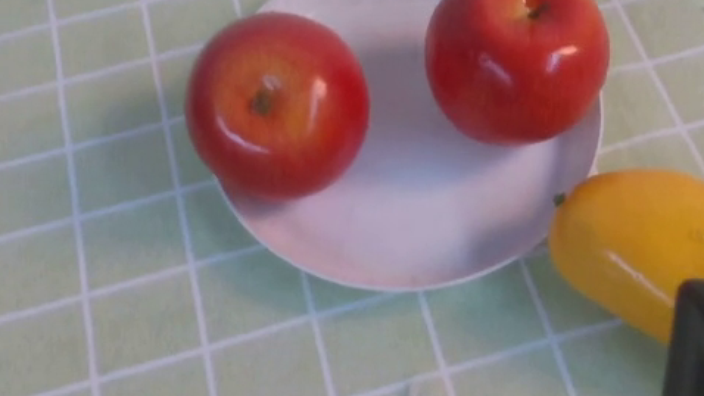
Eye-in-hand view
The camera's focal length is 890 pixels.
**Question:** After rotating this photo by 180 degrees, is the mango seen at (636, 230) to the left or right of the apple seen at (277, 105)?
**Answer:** left

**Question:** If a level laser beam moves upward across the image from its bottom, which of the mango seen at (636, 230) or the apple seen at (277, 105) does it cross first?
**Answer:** the mango

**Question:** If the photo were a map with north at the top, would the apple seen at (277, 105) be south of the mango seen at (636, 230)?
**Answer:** no

